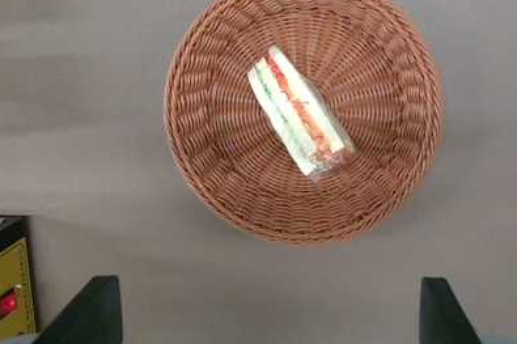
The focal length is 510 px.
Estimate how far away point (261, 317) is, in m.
0.64
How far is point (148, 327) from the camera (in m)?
0.65
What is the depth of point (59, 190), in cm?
61.8
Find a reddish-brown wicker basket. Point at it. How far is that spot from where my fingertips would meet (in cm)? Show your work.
Where the fingertips would meet: pixel (274, 284), depth ≈ 16.3 cm
Reddish-brown wicker basket: pixel (344, 35), depth ≈ 55.7 cm
Ahead = object depth − fingertip depth = 55.7 − 16.3 = 39.4 cm
Right of the fingertips ≈ 4.8 cm
Down from the fingertips ≈ -14.7 cm
Total distance = √(ahead² + right² + down²) = √(39.4² + 4.8² + (-14.7)²) = 42.3 cm
